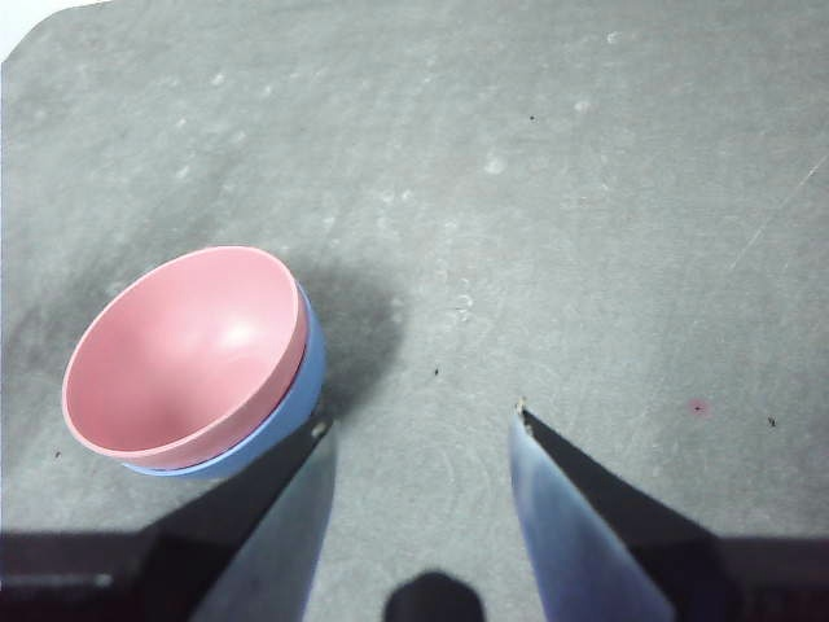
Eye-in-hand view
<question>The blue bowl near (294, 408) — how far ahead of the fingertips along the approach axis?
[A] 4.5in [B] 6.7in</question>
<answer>[B] 6.7in</answer>
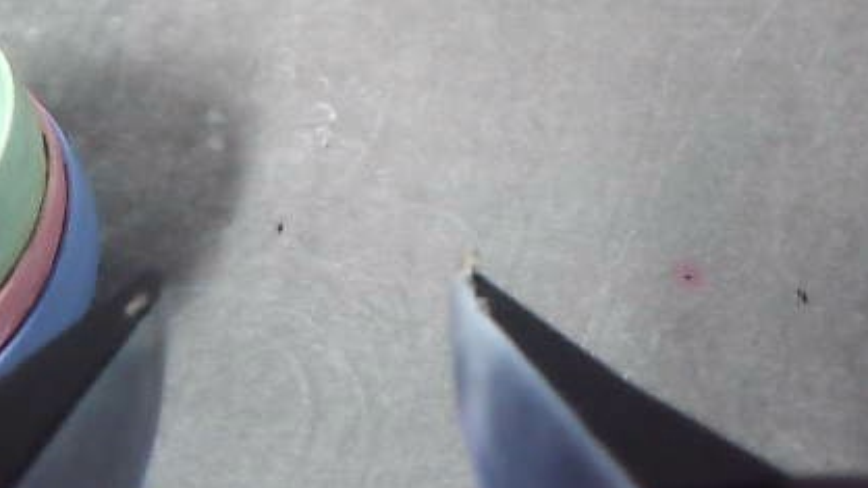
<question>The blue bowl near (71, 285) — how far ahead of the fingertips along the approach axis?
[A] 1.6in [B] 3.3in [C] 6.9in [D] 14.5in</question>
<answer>[C] 6.9in</answer>
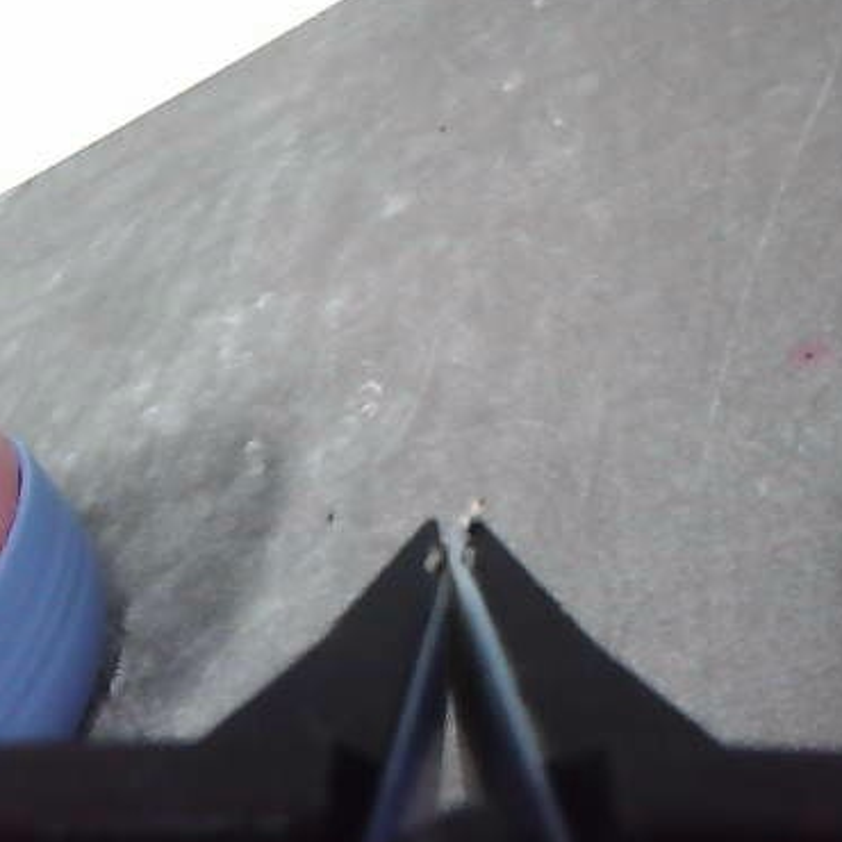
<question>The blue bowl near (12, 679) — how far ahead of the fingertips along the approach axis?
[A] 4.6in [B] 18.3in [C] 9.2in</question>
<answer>[A] 4.6in</answer>
